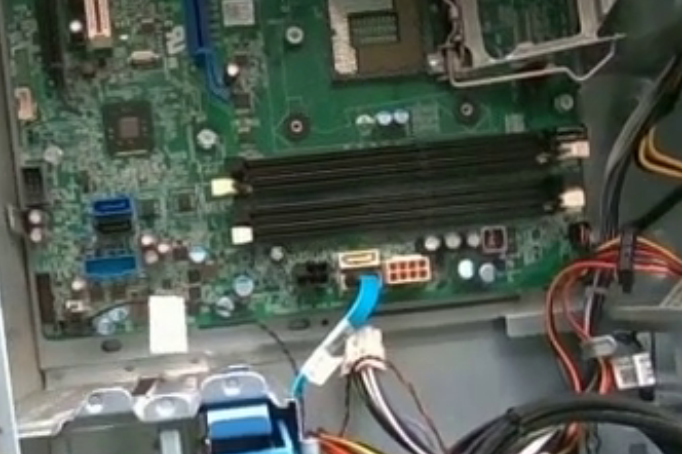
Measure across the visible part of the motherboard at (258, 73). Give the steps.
Real size ≈ 24.6 cm
Edges: (12, 94), (602, 46)
Apparent size = √((602 - 12)² + (94 - 46)²) = 592 px
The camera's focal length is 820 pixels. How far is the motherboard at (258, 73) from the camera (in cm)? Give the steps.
Depth = focal length · real size / apparent size = 820 · 24.6 / 592 = 34.1 cm
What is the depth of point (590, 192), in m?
0.361
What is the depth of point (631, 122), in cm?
35.0
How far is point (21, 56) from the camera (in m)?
0.345
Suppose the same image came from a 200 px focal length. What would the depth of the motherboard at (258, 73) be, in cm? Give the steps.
Depth = focal length · real size / apparent size = 200 · 24.6 / 592 = 8.3 cm
